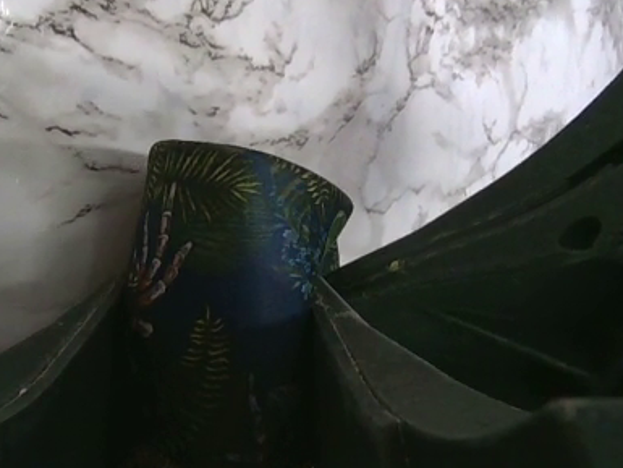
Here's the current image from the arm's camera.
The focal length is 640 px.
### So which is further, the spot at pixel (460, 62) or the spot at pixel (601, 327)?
the spot at pixel (460, 62)

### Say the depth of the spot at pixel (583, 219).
14.8 cm

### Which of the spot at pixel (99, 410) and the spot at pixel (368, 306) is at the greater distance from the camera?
the spot at pixel (368, 306)

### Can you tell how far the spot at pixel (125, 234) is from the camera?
16.1 cm

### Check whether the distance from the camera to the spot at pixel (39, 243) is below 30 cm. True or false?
true

